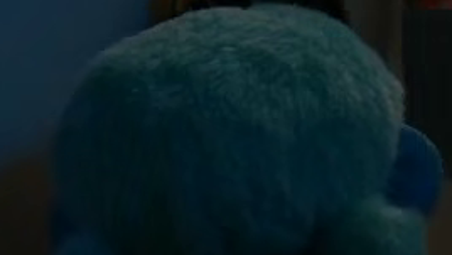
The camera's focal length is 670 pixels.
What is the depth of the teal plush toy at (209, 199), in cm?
11.3
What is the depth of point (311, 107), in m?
0.109
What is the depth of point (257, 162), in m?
0.103
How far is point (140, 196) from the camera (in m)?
0.108
